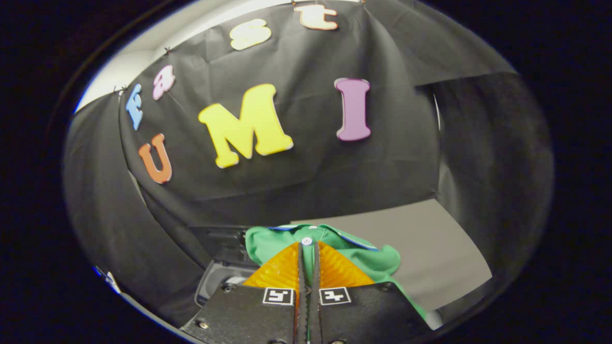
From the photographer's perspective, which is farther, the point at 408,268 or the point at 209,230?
the point at 209,230

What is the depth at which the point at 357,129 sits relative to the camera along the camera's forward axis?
613mm

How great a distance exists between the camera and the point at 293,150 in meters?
0.649

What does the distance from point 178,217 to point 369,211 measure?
3.783 ft

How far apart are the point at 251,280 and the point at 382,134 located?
2.216ft

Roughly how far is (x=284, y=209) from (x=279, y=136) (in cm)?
38.1

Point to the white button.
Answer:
[307, 241]

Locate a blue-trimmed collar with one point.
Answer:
[339, 240]

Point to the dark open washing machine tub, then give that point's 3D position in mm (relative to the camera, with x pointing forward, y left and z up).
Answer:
(218,278), at (447, 354, -479)

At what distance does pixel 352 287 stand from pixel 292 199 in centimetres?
68.0

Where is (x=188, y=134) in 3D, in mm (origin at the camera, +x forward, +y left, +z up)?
(621, 558, 206)

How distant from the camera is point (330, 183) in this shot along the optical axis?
2.312ft

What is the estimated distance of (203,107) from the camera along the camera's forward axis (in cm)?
57.0

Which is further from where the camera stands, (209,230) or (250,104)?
(250,104)

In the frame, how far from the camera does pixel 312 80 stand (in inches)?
21.07

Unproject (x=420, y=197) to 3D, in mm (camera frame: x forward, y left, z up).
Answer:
(626, -532, -133)

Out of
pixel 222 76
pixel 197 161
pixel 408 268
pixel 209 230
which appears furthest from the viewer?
pixel 197 161

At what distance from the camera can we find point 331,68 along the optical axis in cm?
51.1

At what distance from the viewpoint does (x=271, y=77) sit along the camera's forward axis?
0.529 meters

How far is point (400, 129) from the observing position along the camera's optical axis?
1.868ft
